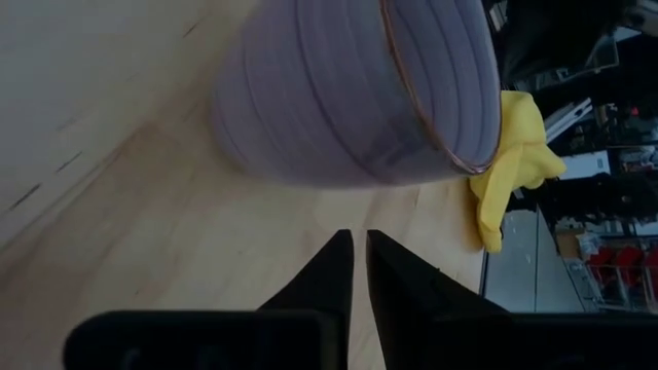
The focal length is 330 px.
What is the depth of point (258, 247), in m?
0.16
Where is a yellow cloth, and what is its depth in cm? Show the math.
Position in the image: (526, 163)
Edge pixels: (489, 251), (540, 113)
Apparent size = √((540 − 489)² + (251 − 113)²) = 147 px
Real size ≈ 16.8 cm
Distance = focal length × real size / apparent size = 330 × 16.8 / 147 = 37.7 cm
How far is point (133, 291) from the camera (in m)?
0.12
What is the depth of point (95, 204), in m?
0.11
